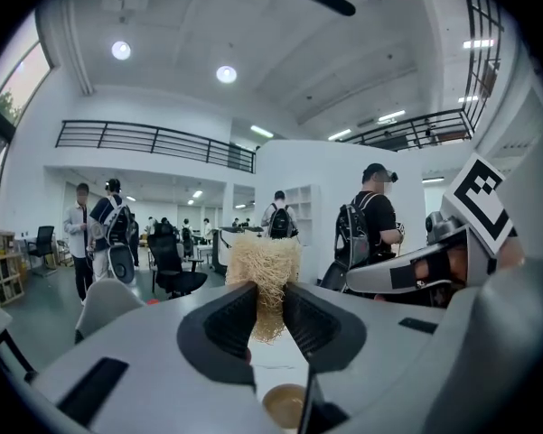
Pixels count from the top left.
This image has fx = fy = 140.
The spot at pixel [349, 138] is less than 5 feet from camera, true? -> no
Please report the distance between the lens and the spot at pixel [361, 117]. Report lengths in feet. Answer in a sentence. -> The image puts the spot at pixel [361, 117] at a depth of 16 feet.
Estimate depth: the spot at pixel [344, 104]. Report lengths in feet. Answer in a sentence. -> The spot at pixel [344, 104] appears at a camera distance of 14 feet.
